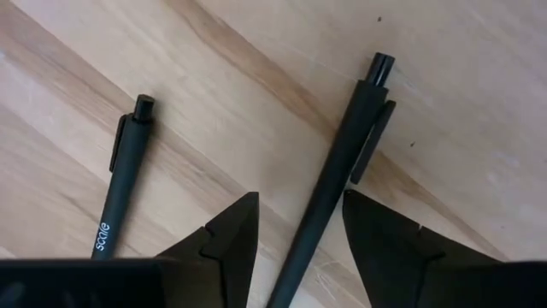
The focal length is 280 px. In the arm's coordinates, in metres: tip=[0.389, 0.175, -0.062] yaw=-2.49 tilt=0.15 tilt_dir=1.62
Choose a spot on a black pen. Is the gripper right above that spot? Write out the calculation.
Black pen: at (338, 162)
Spot straight below the gripper: (301, 189)
Error right in the picture ~ 0.013 m
Error up in the picture ~ 0.017 m
Picture right, in the arm's axes = (cos(yaw), sin(yaw)) = (cos(-2.49), sin(-2.49)) = (-0.795, -0.606)
Picture up, in the arm's axes = (-sin(yaw), cos(yaw)) = (0.606, -0.795)
Move = error right * picture right + error up * picture up = 0.013 * (-0.795, -0.606) + 0.017 * (0.606, -0.795) = (0.000, -0.021) m
Goal = tip + move = (0.389, 0.175) + (0.000, -0.021) = (0.389, 0.154) m
Distance to move = sqrt(0.000**2 + (-0.021)**2) = 0.021 m
Lined up (within 0.02 m)? 0.021 >= 0.02, so no
